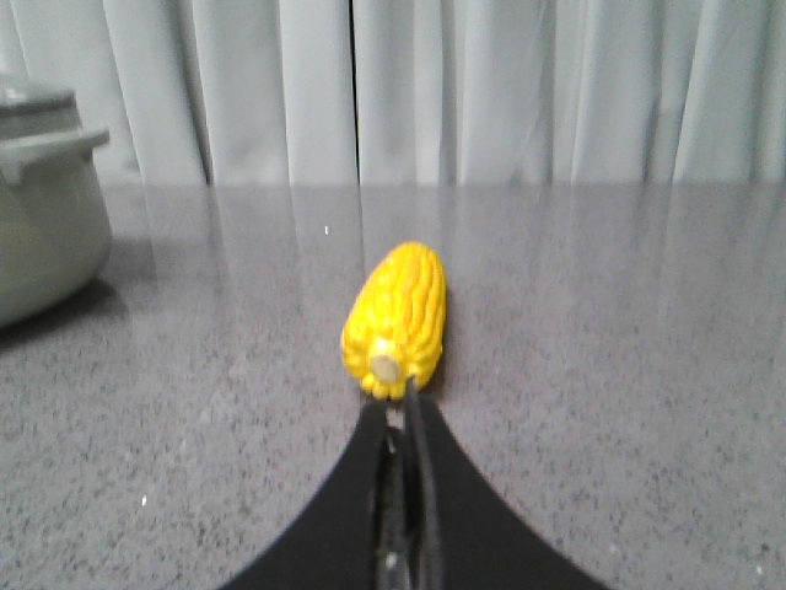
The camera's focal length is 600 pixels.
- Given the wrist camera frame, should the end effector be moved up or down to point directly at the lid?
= up
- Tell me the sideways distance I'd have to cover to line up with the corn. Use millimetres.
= left 3
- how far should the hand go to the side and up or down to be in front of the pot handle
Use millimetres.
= left 213 / up 18
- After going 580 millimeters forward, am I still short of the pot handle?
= no
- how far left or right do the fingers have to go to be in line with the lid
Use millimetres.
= left 220
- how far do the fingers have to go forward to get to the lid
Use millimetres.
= 292
